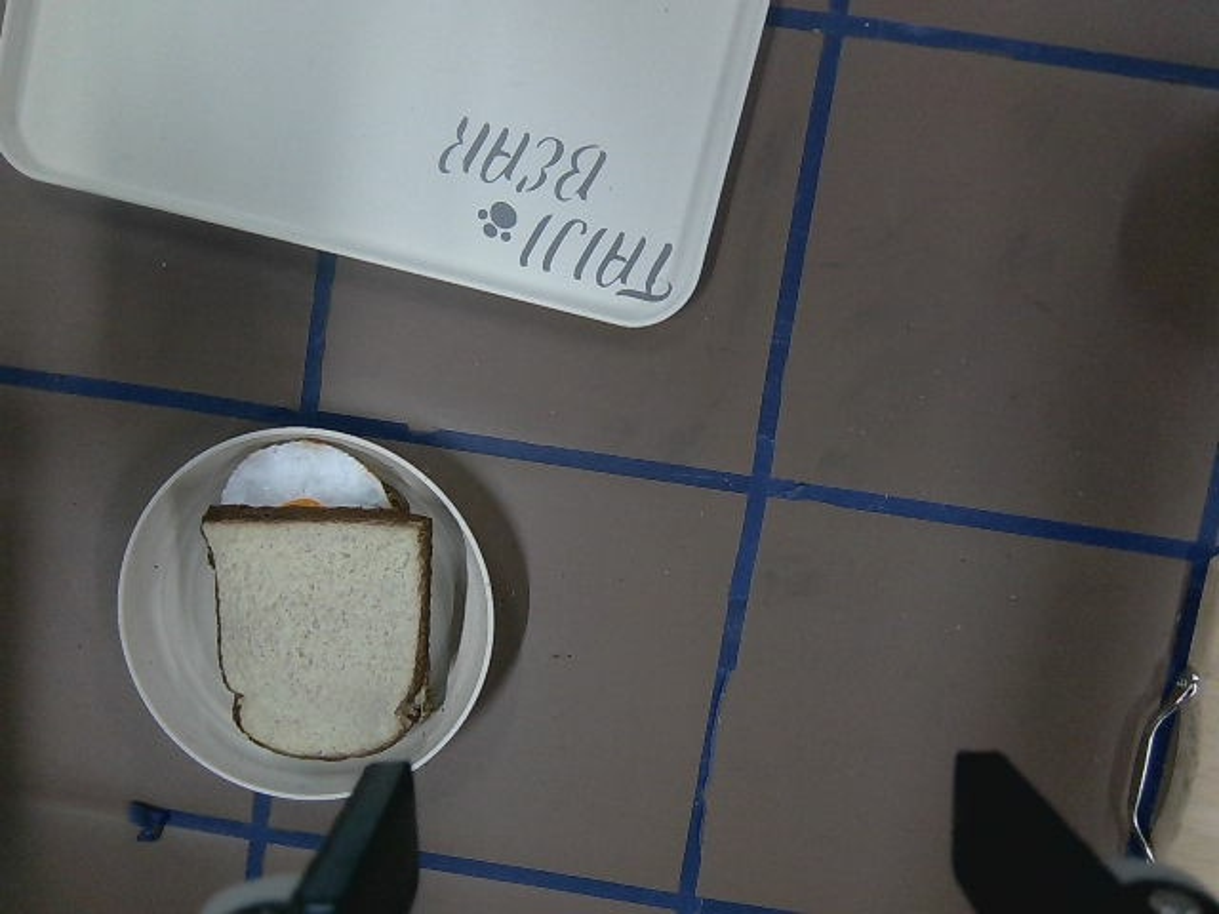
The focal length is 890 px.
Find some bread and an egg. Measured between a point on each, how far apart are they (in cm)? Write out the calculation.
Bread: at (324, 589), depth ≈ 44.8 cm
Egg: at (315, 475), depth ≈ 46.2 cm
Difference across the image ≈ 5.8 cm
Depth difference = 46.2 - 44.8 = 1.4 cm
Straight-line distance = √(difference across the image² + depth difference²) = √(5.8² + 1.4²) = 6.0 cm
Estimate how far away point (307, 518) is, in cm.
43.7
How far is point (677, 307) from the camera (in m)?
0.457
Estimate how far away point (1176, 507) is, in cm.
46.5
